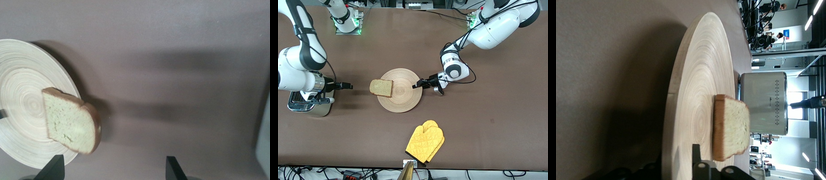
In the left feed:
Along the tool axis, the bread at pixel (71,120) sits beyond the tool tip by 16 cm.
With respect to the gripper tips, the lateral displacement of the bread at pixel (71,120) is 9 cm left.
